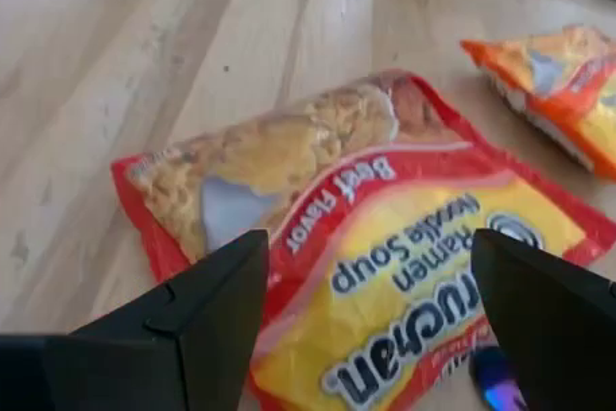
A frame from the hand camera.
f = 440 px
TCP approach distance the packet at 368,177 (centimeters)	4.3
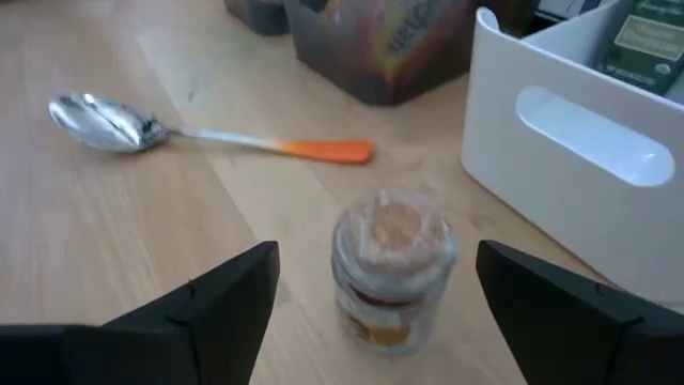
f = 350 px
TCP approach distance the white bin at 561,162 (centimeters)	3.7
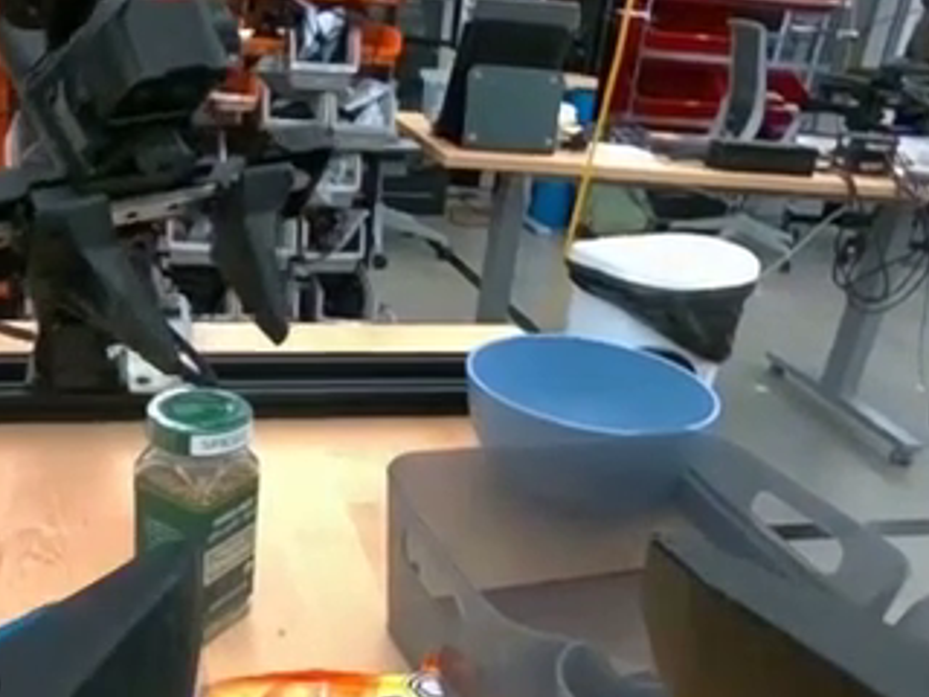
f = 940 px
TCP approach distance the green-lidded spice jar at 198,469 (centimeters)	25.5
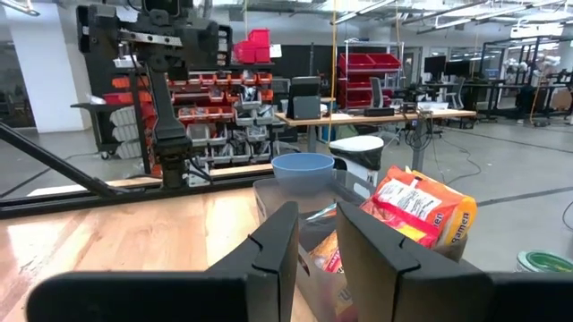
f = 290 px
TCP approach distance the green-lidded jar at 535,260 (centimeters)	9.9
